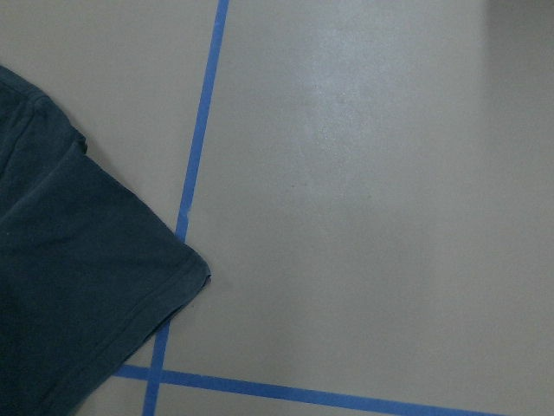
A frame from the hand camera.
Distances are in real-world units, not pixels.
1. Distance of the spot at (454, 388) relative to the spot at (369, 254)?
About 12.0 cm
2. Distance of the spot at (104, 207) relative to the spot at (246, 15)?
About 22.2 cm
3. Distance of the spot at (28, 175) relative to the spot at (401, 78)?
About 34.5 cm
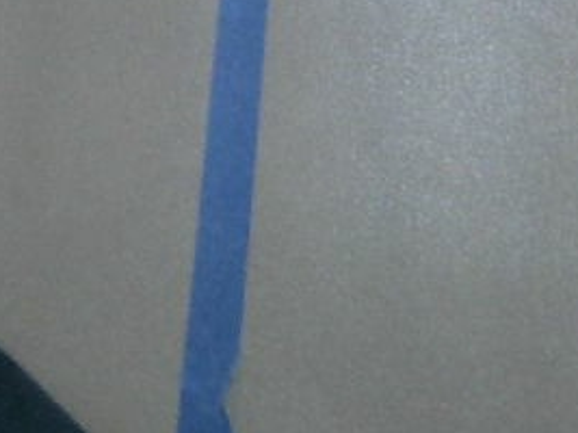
4. Distance of the spot at (483, 377) relative to the spot at (224, 152)?
About 6.1 cm
5. Distance of the spot at (172, 286) relative to the spot at (135, 94)?
About 4.0 cm
6. Distance of the spot at (224, 325) relative to the spot at (470, 27)?
About 7.5 cm
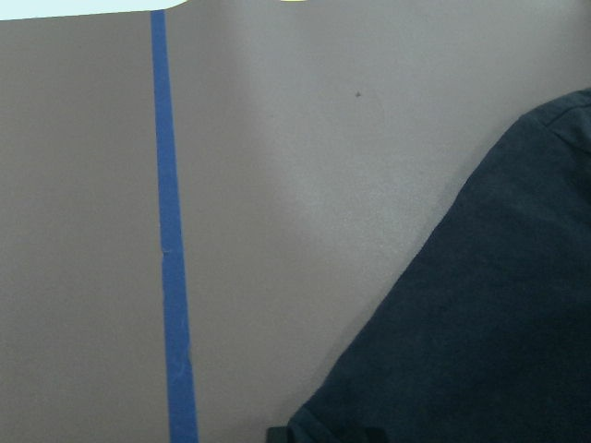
7. Distance of the spot at (215, 71) relative to the spot at (30, 294)?
About 17.3 cm
8. Distance of the spot at (271, 313) relative to the spot at (173, 298)?
About 4.4 cm
9. Distance of the spot at (434, 56) relative to the spot at (107, 87)?
About 22.0 cm
